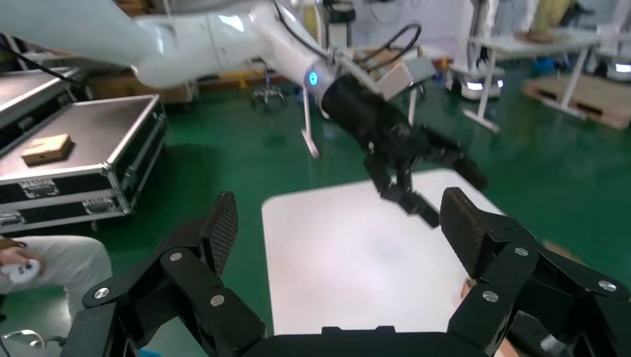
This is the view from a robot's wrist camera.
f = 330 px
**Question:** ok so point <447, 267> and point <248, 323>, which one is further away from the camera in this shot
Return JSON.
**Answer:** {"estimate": "point <447, 267>"}

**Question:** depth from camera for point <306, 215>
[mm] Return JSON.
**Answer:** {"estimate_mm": 851}

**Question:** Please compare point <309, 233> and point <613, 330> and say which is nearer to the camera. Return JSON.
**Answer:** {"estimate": "point <613, 330>"}

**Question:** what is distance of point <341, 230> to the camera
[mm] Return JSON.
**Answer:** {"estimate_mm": 791}

